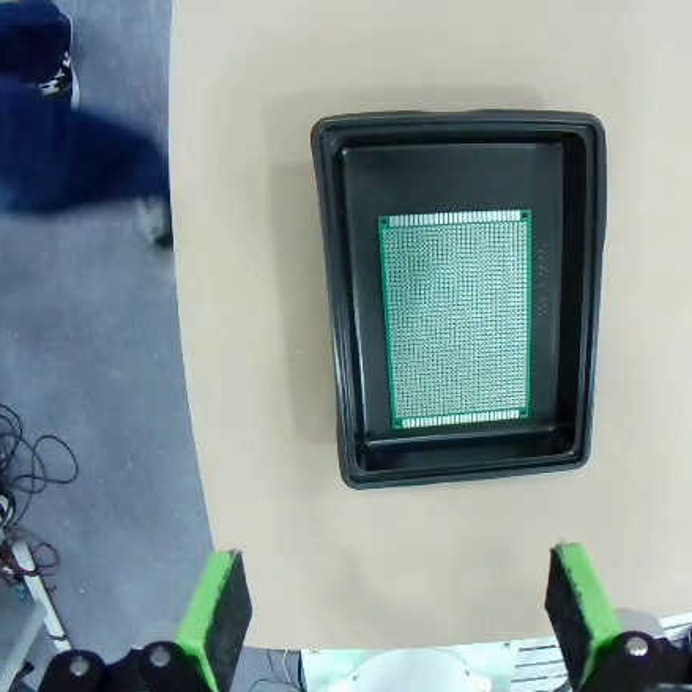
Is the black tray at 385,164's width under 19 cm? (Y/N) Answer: Y
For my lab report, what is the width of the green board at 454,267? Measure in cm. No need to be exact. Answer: 8 cm wide.
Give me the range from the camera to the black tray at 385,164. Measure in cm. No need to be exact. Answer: Its depth is about 27 cm.
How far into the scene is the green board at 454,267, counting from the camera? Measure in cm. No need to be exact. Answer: 29 cm or so.
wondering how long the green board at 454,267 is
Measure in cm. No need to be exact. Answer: around 12 cm
